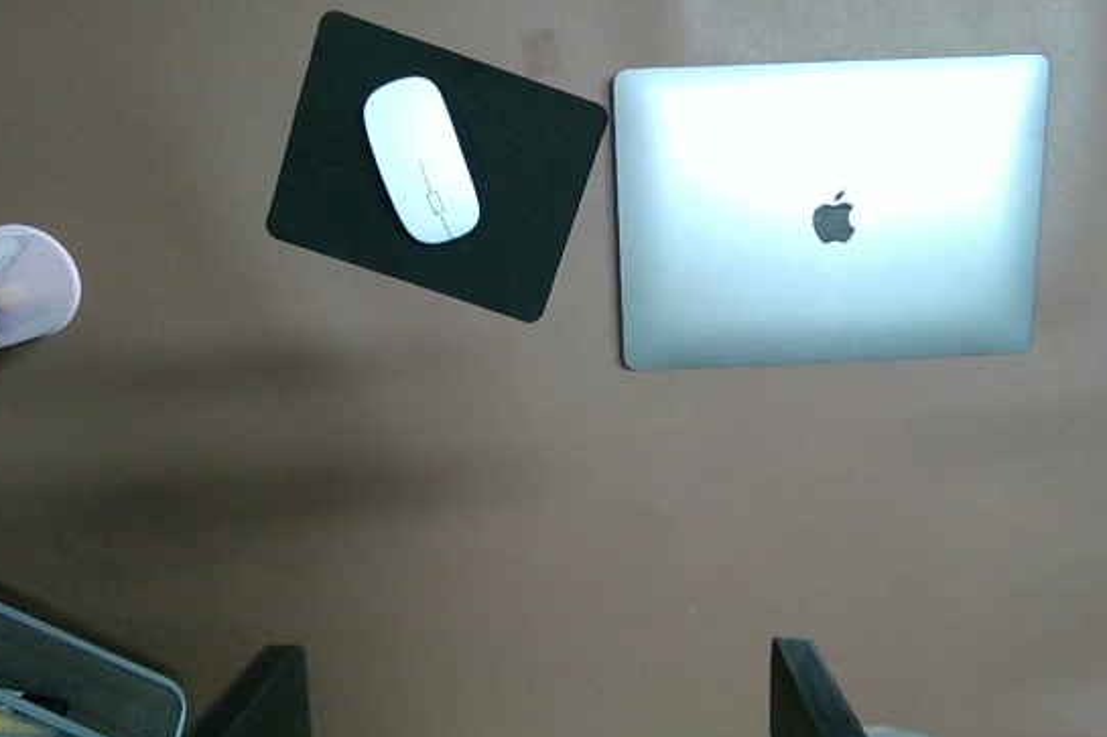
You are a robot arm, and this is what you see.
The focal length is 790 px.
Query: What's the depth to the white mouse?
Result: 52.6 centimetres.
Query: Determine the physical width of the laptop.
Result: 20.8 centimetres.
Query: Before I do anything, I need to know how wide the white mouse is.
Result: 5.6 centimetres.
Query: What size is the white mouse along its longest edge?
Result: 11.0 centimetres.
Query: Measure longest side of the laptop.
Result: 30.1 centimetres.
